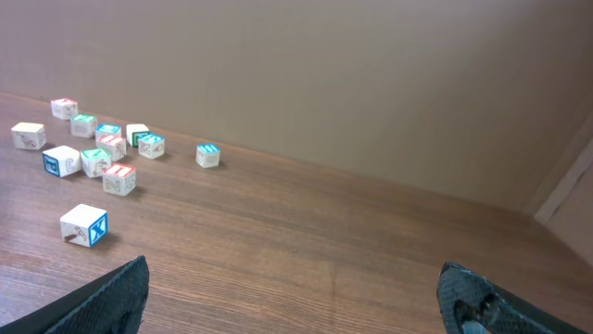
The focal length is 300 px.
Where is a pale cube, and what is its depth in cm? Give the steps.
Location: (83, 223)
Edge pixels: (79, 244), (88, 206)
Apparent size = sqrt((88 - 79)^2 + (244 - 206)^2) = 39 px
True size: about 3.9 cm
Distance = focal length * true size / apparent size = 300 * 3.9 / 39 = 30.0 cm
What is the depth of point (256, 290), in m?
0.312
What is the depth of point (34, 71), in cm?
59.9
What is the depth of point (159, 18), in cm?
54.6
